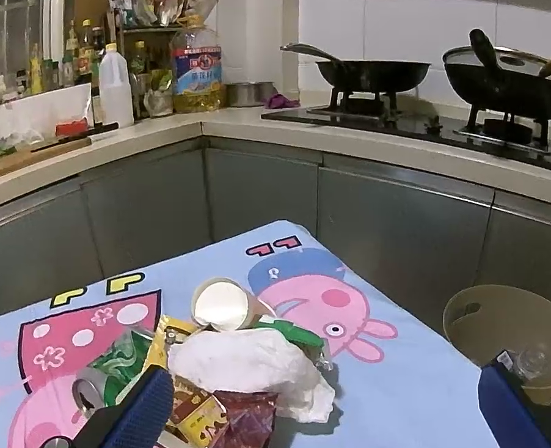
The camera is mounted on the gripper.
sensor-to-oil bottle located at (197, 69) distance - 112.1 centimetres
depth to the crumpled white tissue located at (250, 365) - 26.6 centimetres
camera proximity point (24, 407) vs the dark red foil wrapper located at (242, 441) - the dark red foil wrapper located at (242, 441)
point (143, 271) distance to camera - 51.2 centimetres
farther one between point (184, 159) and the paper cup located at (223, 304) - point (184, 159)
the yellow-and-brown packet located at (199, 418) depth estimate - 24.6 centimetres
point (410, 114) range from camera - 100.5 centimetres
